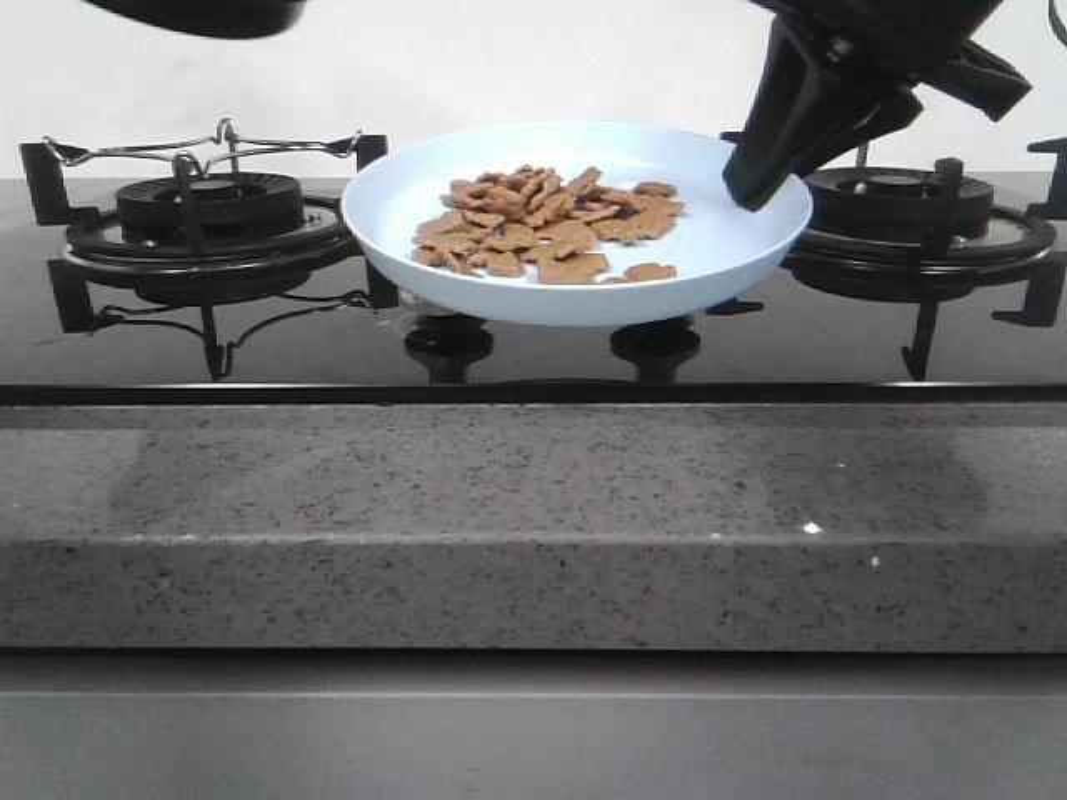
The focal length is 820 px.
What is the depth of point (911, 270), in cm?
44.2
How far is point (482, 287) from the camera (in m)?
0.261
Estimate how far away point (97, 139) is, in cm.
78.3
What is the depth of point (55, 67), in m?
0.764
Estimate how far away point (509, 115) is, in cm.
76.5
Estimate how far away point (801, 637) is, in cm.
24.3
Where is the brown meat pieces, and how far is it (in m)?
(546, 225), 0.328 m
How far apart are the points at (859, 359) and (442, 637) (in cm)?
33.0
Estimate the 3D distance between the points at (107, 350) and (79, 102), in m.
0.248
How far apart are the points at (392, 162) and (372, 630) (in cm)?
21.6
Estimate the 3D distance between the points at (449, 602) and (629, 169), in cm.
24.7
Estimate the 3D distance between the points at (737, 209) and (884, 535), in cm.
17.4
